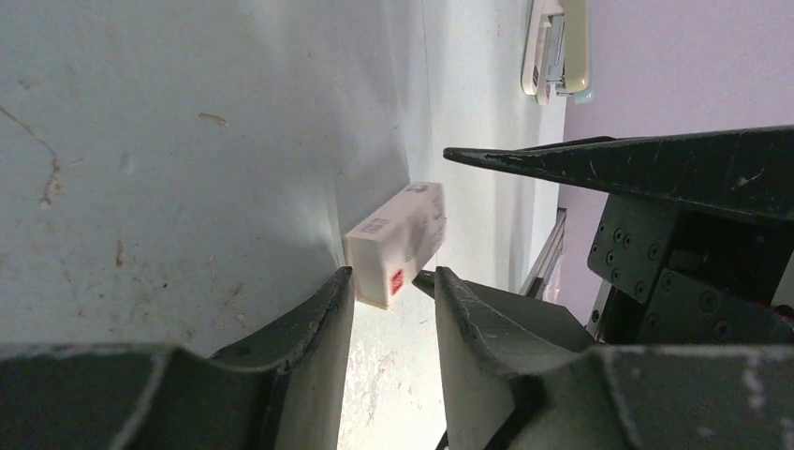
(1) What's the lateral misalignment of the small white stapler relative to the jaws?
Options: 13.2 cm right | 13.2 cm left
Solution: 13.2 cm right
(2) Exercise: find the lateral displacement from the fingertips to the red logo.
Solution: 0.2 cm right
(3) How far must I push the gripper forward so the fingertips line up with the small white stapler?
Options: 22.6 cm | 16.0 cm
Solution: 22.6 cm
